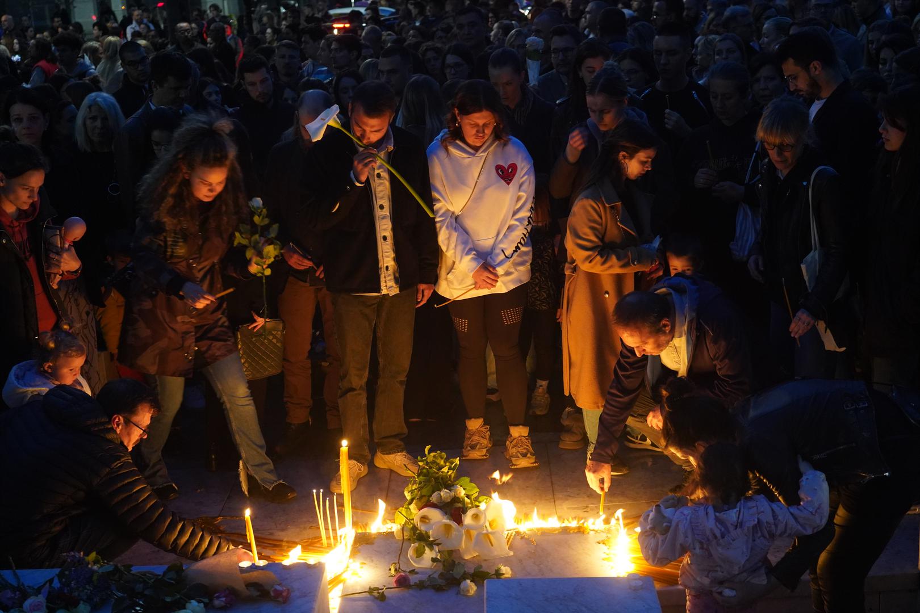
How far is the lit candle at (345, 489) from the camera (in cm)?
421.5
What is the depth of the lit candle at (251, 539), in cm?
395.3
